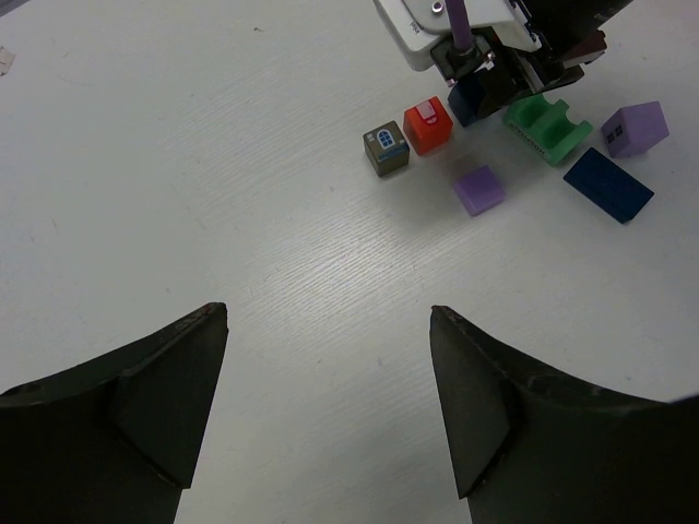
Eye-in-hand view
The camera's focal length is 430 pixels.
How much left-right adjustment before the fingers are lined up with the purple block @ column 637, row 128?
Options: left: 0.230 meters | right: 0.230 meters
-> right: 0.230 meters
What direction, left or right, puts the gripper in line with the green stepped block @ column 542, row 124?
Options: left | right
-> right
Tool tip moves 0.4 meters along its heading. Still short of the blue block @ column 595, row 175 afterwards?
Options: Yes | No
-> No
If the hand keeps moving straight where it points, how far until the fingertips are level with the purple block @ column 637, row 128?
Options: 0.206 meters | 0.297 meters
-> 0.206 meters
